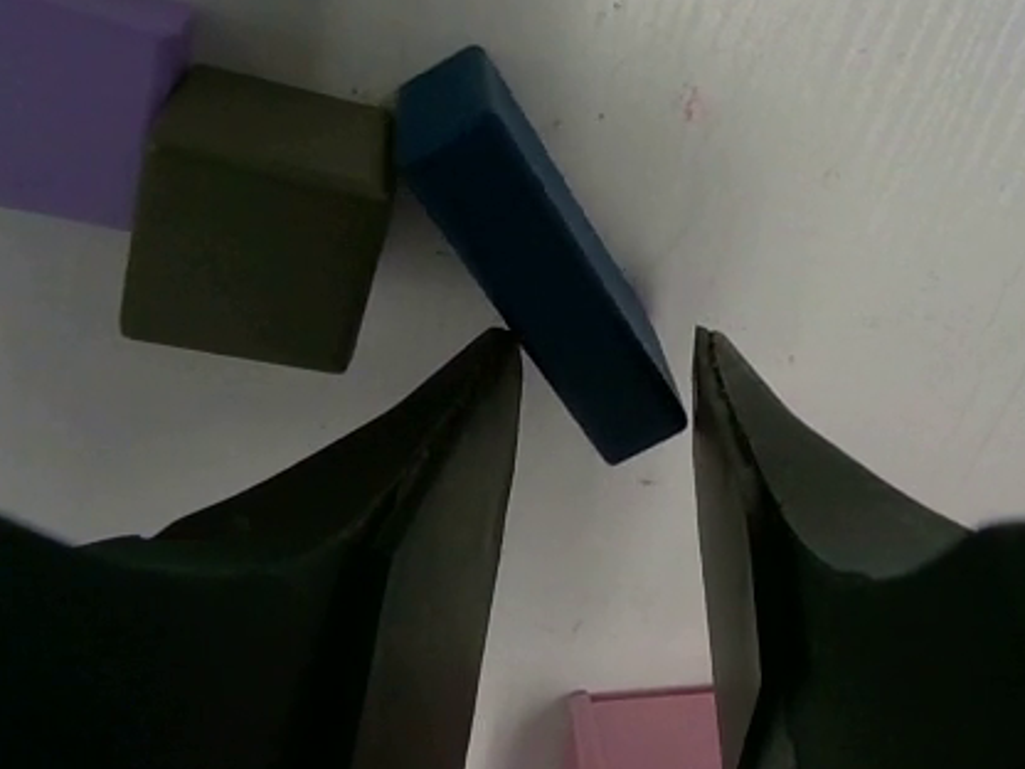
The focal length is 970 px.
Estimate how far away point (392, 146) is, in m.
0.132
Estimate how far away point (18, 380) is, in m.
0.153
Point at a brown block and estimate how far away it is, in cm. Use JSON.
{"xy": [255, 220], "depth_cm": 11.8}
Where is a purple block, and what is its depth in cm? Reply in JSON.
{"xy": [28, 85], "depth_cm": 11.8}
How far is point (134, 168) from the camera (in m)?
0.125
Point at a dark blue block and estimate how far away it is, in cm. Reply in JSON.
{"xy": [533, 245], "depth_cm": 12.6}
